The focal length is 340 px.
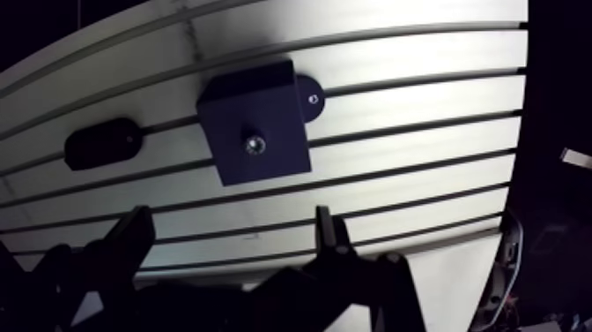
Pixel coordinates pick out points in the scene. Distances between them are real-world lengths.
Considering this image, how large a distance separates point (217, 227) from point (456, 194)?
0.294 m

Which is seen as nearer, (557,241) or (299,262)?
(299,262)

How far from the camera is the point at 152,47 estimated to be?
27.4 centimetres

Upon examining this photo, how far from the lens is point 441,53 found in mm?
281

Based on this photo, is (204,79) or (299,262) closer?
(204,79)

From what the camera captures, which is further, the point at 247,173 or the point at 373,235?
the point at 373,235

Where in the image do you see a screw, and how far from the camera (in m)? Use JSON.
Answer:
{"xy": [311, 97], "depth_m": 0.295}

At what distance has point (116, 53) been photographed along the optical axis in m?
0.275

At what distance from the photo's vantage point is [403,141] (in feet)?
1.097

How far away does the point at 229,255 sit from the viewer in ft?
1.381

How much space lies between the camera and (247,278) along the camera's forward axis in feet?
1.438

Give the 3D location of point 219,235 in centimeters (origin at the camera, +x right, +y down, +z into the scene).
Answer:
(-8.9, 7.4, 40.5)

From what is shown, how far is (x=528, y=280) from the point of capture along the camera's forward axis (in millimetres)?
2077

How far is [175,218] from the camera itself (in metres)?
0.387

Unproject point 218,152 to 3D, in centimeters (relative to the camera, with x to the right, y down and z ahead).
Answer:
(-5.8, -1.8, 25.8)

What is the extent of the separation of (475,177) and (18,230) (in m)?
0.671

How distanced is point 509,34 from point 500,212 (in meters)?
0.243

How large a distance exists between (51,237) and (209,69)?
1.208ft
